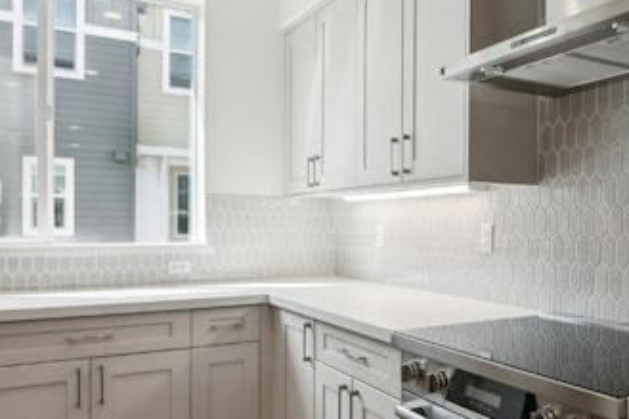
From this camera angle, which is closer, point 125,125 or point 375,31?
point 375,31

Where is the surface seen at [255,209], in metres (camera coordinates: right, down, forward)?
(-0.32, 0.00, 3.53)

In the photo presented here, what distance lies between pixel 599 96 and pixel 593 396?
1.15 metres

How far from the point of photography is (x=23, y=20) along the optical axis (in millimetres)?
3177

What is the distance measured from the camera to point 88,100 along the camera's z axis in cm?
330

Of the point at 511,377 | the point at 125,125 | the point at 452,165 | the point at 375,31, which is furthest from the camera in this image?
the point at 125,125

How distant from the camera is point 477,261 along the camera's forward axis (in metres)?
2.44

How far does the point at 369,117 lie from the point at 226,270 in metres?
1.32

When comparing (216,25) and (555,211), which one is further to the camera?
(216,25)

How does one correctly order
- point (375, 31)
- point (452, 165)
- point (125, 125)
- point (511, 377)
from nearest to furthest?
point (511, 377), point (452, 165), point (375, 31), point (125, 125)

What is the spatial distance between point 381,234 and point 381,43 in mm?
1035

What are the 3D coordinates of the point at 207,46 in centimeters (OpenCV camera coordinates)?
(-57, -89, 347)

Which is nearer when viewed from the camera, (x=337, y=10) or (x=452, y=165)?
(x=452, y=165)

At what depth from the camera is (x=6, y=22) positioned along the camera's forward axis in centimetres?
315

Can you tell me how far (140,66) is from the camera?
3431mm

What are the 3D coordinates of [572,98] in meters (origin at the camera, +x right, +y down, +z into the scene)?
(0.89, -0.38, 2.02)

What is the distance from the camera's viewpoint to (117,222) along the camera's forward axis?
10.9ft

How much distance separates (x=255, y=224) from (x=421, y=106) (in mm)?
1545

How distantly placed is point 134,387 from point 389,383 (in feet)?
4.02

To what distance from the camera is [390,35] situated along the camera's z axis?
246cm

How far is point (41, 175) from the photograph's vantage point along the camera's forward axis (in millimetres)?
3158

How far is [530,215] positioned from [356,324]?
2.52 ft

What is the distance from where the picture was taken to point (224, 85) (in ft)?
11.5
